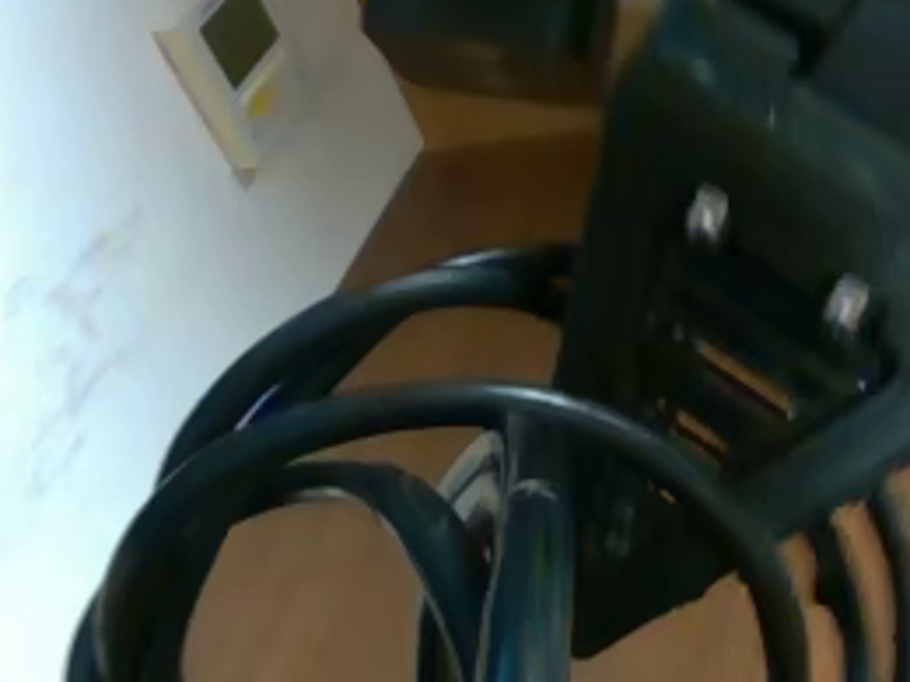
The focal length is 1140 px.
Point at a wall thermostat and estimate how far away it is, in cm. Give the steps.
Pixel: (229, 54)
Edge pixels: (204, 1), (286, 139)
Size in pixels = sqrt((286 - 204)**2 + (139 - 1)**2) = 161 px
Actual size ~ 11.7 cm
Depth = focal length * actual size / size in pixels = 1140 * 11.7 / 161 = 82.8 cm
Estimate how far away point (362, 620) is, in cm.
67.5
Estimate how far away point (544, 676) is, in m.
0.09
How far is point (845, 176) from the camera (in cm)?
14.0
